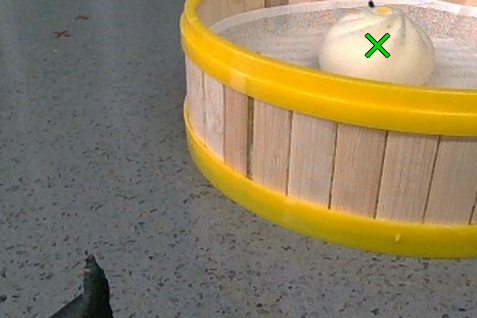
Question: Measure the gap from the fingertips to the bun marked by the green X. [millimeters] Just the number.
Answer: 181

